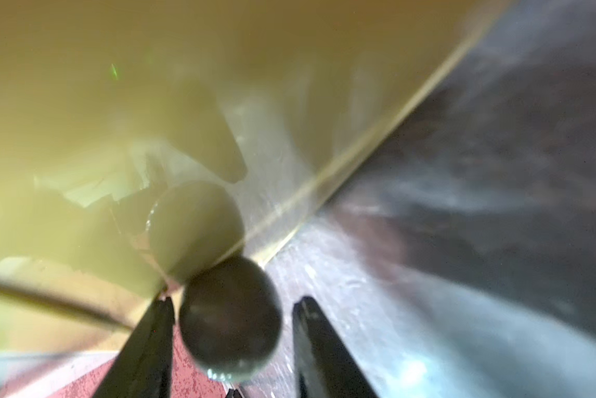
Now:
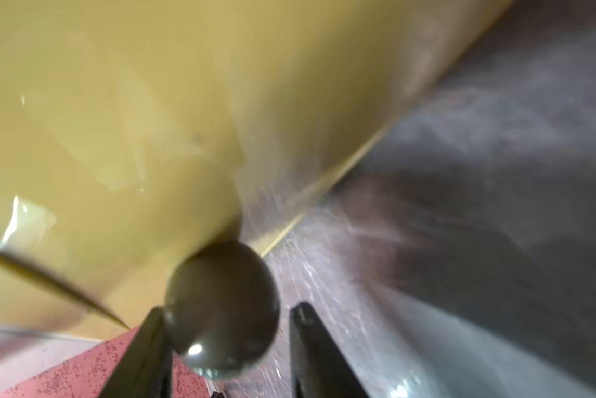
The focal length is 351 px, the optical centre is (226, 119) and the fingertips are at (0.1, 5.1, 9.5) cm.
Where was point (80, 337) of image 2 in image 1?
[104, 351]
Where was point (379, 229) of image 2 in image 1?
[371, 234]
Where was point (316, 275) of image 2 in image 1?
[317, 277]
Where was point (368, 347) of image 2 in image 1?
[367, 341]
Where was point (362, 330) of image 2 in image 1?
[361, 325]
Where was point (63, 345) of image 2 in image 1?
[88, 359]
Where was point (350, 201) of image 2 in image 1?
[342, 212]
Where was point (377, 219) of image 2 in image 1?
[368, 226]
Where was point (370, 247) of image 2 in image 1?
[364, 250]
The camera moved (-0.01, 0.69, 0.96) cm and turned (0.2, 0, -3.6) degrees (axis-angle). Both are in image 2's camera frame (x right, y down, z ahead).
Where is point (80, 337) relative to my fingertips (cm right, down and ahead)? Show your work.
Same point in image 1: (104, 351)
Lens distortion: small, but non-square pixels can throw off triangulation
Estimated depth ≈ 11.1 cm
Right of the camera ≈ -4.6 cm
Down from the camera ≈ 6.4 cm
Offset = (right, down, depth) - fingertips = (-4.6, 6.4, 11.1) - (0.1, 5.1, 9.5) = (-4.7, 1.3, 1.6) cm
Between the fingers? no
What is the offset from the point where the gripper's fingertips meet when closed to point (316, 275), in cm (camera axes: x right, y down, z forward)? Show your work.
Same point in image 1: (317, 277)
Lens distortion: small
Corrected for the turn = (317, 277) rotated by (-0.2, 0, 3.6) degrees = (307, 284)
Shift in x = 307 - 316 = -9 px, too small to triangulate
Estimated depth ≈ 11.7 cm
Right of the camera ≈ 3.0 cm
Down from the camera ≈ 4.9 cm
Offset = (right, down, depth) - fingertips = (3.0, 4.9, 11.7) - (0.1, 5.1, 9.5) = (2.9, -0.2, 2.2) cm
Between the fingers? no
